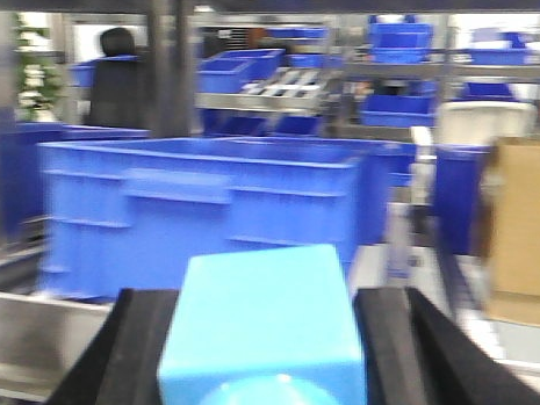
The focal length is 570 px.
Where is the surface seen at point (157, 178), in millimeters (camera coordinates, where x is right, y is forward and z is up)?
(-106, 539, 23)

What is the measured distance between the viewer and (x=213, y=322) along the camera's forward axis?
0.095 metres

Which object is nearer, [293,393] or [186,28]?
[293,393]

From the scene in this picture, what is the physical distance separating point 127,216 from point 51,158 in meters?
0.101

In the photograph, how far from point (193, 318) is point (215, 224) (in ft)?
1.500

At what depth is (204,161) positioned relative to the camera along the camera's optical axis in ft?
1.770

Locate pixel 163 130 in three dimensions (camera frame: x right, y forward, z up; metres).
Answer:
(-0.230, 1.228, 0.155)

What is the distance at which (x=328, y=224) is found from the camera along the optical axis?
1.786 ft

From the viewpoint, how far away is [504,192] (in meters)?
0.594

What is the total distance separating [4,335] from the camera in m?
0.546

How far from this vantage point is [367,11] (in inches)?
47.28

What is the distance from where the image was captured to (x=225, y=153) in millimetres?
955

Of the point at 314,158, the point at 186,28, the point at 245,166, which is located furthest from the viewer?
the point at 186,28

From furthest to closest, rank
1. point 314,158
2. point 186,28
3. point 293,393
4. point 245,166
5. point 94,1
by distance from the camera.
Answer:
point 94,1 → point 186,28 → point 314,158 → point 245,166 → point 293,393

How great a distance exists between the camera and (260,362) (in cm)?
8.5

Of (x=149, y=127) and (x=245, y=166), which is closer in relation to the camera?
(x=245, y=166)

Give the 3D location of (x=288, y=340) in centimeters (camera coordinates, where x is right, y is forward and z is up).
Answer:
(0.3, 8.9, -2.1)

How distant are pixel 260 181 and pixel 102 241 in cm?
17.7

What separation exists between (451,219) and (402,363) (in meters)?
0.887

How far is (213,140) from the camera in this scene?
956 mm

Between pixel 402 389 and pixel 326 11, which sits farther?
pixel 326 11

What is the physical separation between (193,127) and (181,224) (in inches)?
28.33
